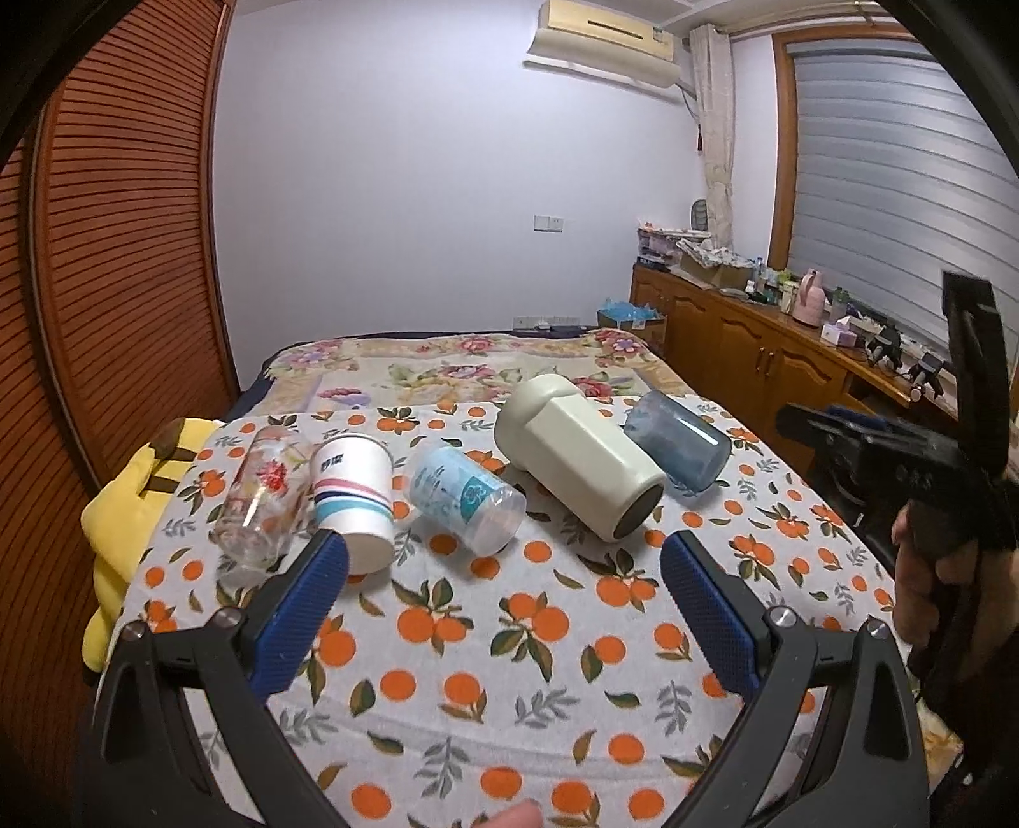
After flipping this image so left swaps with right, is the translucent blue-grey cup near x=679, y=446 on the left or right?
Left.
Listing them right to left as the camera sees them, which should I name first, the light blue printed cup near x=461, y=497 or the translucent blue-grey cup near x=679, y=446?
The translucent blue-grey cup.
